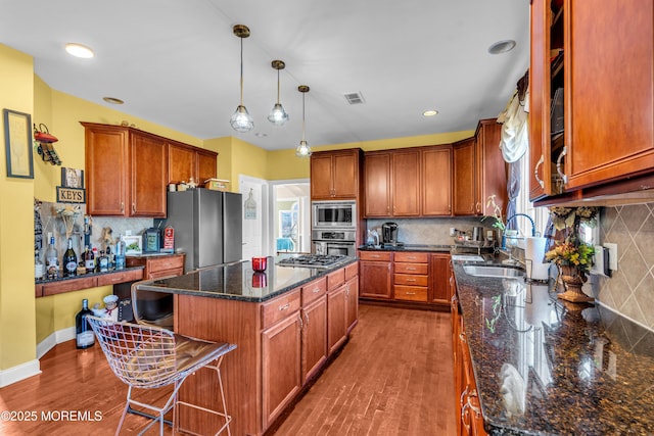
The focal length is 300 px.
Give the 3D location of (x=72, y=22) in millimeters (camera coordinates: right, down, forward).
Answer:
(-1757, -1345, 2047)

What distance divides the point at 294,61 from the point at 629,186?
2.46 meters

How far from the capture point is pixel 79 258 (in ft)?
10.6

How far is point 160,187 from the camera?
388 centimetres

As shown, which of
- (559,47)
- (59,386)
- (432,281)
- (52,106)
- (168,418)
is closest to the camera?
(559,47)

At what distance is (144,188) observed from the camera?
3682 millimetres

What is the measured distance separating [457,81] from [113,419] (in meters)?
3.85

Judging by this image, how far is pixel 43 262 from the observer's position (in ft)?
9.55

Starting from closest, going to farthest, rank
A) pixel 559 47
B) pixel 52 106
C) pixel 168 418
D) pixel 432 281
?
pixel 559 47 < pixel 168 418 < pixel 52 106 < pixel 432 281

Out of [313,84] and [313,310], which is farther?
[313,84]

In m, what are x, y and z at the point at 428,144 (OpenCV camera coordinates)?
(1.58, -1.15, 4.62)

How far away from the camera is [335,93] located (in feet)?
10.3

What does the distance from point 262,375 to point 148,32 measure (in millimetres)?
2448

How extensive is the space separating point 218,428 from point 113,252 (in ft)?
9.19

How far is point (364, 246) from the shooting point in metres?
4.63

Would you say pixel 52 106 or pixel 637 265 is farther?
pixel 52 106

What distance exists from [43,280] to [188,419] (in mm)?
2033

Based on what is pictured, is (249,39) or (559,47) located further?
(249,39)

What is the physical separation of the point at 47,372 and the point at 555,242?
157 inches

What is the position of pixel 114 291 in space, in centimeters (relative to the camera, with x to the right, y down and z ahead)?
(-253, 88, 354)

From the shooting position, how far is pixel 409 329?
11.5 feet

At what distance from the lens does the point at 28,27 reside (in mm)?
2084

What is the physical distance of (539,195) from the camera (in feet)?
3.91
